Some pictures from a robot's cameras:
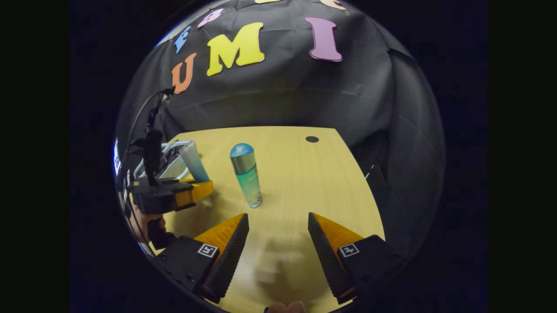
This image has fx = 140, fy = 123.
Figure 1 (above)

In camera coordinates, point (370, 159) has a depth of 77.1 cm.
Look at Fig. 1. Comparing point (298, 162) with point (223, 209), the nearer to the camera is point (223, 209).
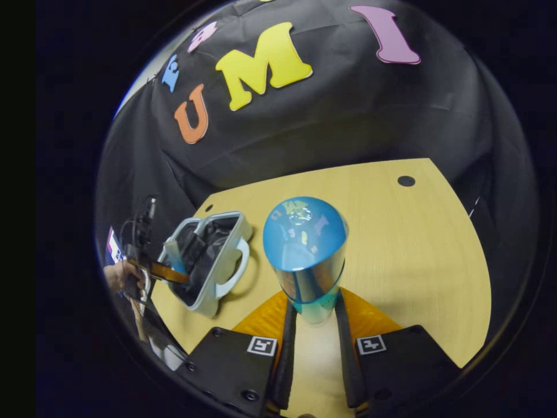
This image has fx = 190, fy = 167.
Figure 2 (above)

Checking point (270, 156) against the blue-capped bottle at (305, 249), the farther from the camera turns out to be point (270, 156).
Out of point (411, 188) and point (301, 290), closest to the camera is point (301, 290).
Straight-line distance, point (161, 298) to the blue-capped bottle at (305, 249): 73.3 cm.
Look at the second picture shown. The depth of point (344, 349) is 6.3 cm.
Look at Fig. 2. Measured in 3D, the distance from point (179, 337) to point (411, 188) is 79.9 cm.
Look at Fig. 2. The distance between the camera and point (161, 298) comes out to 52.8 cm.
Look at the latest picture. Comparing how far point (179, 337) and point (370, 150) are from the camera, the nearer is point (179, 337).
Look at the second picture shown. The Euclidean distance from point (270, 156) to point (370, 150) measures 40.1 cm.
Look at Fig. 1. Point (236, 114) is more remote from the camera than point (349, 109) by 12.7 cm.
